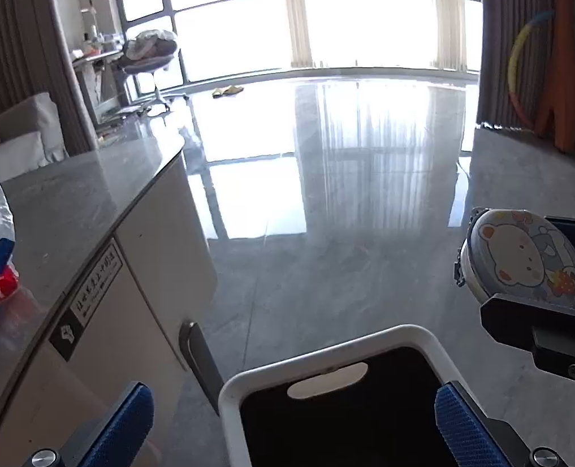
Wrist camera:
### How far does the camera sit from the spot at (525,263)? Use mm. Just the number.
103

### Are the camera and the counter at (81,207) separated by more than 250 mm? (yes/no)
yes

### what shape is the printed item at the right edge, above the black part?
It looks round, like a thick disc partly cut off by the frame.

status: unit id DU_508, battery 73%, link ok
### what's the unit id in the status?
DU_508

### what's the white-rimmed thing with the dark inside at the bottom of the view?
It looks like an open bin or tub with a white rim.

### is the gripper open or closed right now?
It's open, with the two blue-edged fingers well apart.

